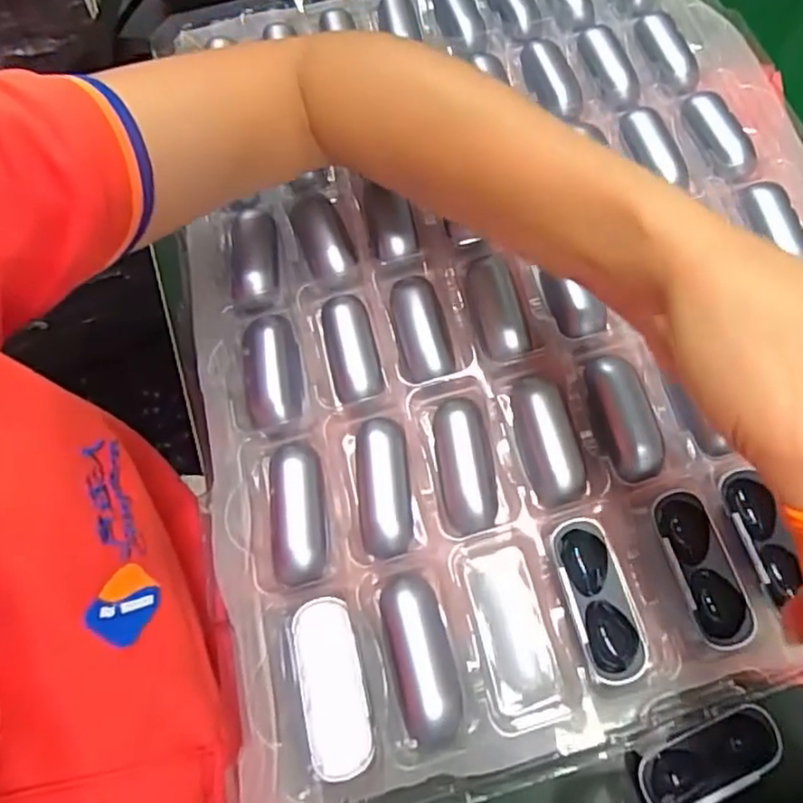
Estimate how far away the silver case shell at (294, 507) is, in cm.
28.2
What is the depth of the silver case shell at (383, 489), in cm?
28.5
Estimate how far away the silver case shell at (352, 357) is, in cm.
31.3
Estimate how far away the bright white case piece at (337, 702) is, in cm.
24.9
